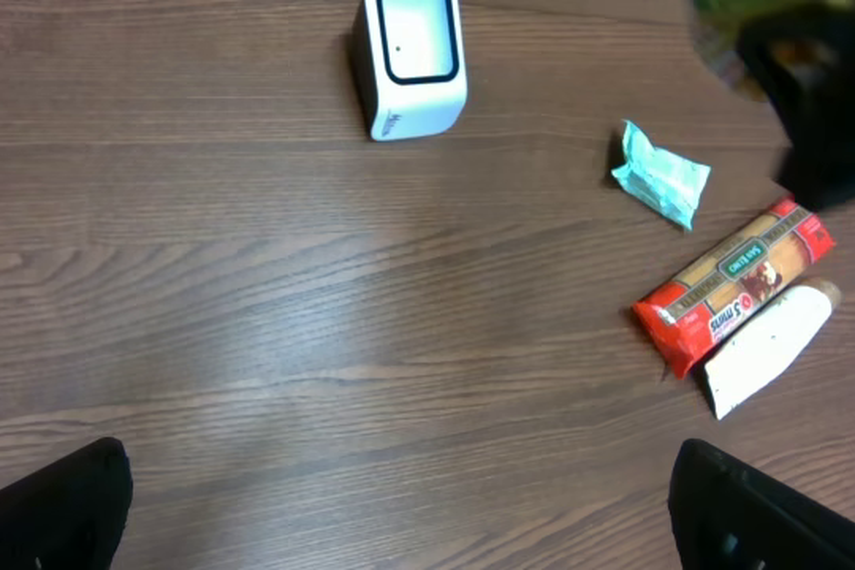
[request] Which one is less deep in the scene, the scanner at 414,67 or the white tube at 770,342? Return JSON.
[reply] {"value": "scanner"}
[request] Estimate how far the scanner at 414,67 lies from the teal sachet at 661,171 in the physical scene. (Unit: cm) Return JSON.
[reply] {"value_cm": 31.2}
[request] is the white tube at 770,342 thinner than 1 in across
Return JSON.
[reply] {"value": false}
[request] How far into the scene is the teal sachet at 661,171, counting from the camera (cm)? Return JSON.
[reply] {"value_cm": 56.9}
